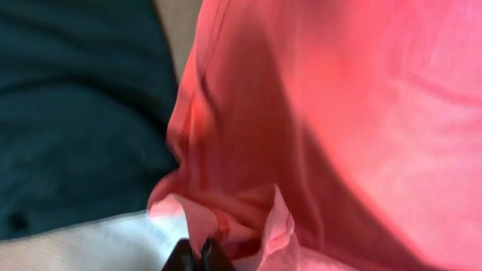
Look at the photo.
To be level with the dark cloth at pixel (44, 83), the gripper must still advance 15 cm.
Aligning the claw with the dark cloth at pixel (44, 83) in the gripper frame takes 12 cm to the left and 2 cm up.
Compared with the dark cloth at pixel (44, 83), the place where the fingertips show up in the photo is lower.
